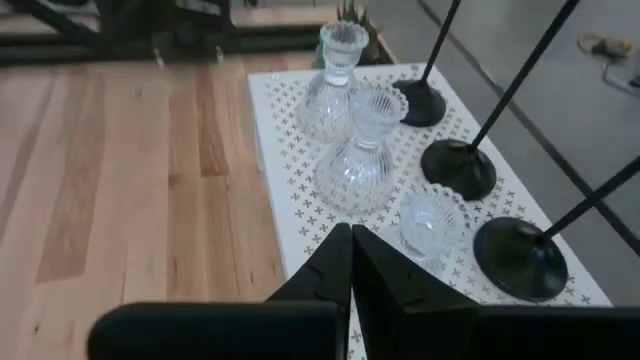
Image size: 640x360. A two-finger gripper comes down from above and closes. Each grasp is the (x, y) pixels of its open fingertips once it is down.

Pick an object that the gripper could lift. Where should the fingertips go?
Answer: [[329, 123], [410, 147]]

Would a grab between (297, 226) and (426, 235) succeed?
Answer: No

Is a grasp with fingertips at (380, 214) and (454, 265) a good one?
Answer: Yes

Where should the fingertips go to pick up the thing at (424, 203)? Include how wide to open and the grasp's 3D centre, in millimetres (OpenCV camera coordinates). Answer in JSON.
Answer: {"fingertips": [[377, 206], [462, 268]], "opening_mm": 58, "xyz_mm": [56, 32, 188]}

